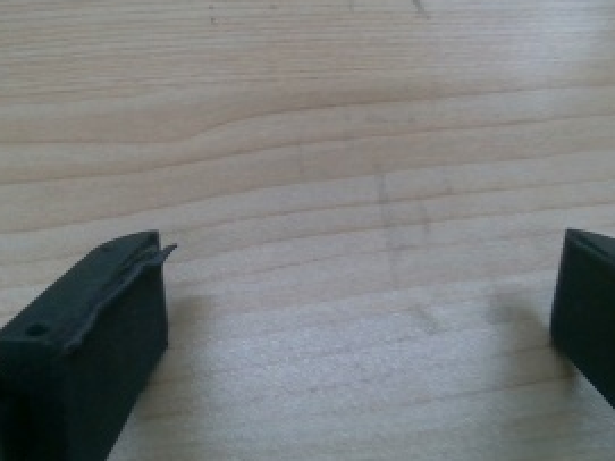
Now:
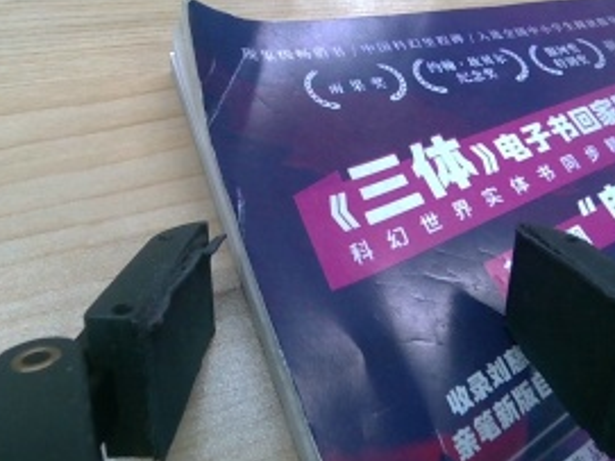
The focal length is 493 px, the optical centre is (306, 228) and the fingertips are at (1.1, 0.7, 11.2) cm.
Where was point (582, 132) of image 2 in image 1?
out of view
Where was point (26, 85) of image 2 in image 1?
[542, 63]
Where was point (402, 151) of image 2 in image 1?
out of view
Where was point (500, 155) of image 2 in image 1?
out of view
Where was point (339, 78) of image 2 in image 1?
out of view
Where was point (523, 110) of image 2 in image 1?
out of view
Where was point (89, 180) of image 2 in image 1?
out of view
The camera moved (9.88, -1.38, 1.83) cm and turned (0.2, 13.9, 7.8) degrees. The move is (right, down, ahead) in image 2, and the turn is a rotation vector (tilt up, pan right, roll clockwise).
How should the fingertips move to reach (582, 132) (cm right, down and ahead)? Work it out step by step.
Same point in image 1: out of view, so can't triangulate
Depth ≈ 13.6 cm
Right of the camera = (x − centre x) × depth ÷ focal length = (582 − 306) × 13.6 ÷ 493 = 7.6 cm
Down from the camera = (y − centre y) × depth ÷ focal length = (132 − 228) × 13.6 ÷ 493 = -2.6 cm
Offset = (right, down, depth) − fingertips = (7.6, -2.6, 13.6) − (1.1, 0.7, 11.2) = (6.5, -3.3, 2.4) cm
Between the fingers? no
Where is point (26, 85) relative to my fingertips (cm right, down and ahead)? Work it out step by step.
Same point in image 1: (542, 63)
Lens distortion: small
With the camera's turn undone = (542, 63) rotated by (-0.2, -13.9, -7.8) degrees = (386, 57)
Disparity in x = 386 − 26 = 360 px
Pixels from centre = 386 − 306 = 80 px
Depth = (focal length × move right − pixels from centre × move ahead) ÷ disparity = (493 × 9.88 − 80 × 1.83) ÷ 360 = (4870.84 − 146.4) ÷ 360 = 4724.44 ÷ 360 = 13.1 cm
Right of the camera = (x − centre x) × depth ÷ focal length = (26 − 306) × 13.1 ÷ 493 = -7.4 cm
Down from the camera = (y − centre y) × depth ÷ focal length = (85 − 228) × 13.1 ÷ 493 = -3.8 cm
Offset = (right, down, depth) − fingertips = (-7.4, -3.8, 13.1) − (1.1, 0.7, 11.2) = (-8.5, -4.5, 1.9) cm
Between the fingers? no
